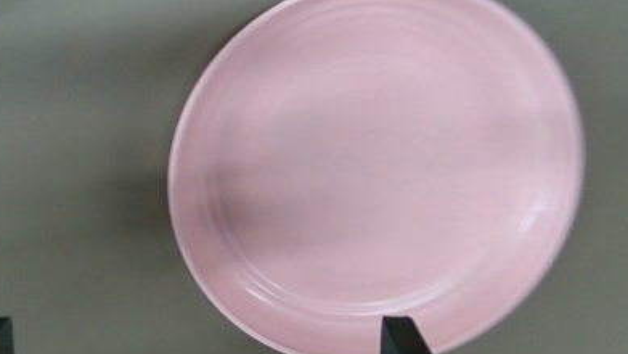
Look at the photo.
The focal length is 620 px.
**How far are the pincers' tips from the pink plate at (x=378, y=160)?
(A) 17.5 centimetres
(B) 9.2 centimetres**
A

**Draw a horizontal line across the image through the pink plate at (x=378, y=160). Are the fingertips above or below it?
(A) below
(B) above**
A

